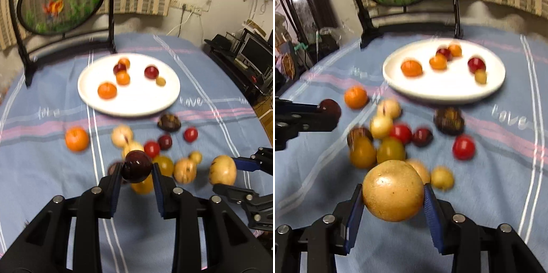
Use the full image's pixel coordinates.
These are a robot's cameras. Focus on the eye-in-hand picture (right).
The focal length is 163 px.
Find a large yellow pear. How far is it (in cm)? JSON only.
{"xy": [393, 190], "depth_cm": 10.2}
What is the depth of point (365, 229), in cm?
17.7
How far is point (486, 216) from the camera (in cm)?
15.1
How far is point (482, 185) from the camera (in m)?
0.173
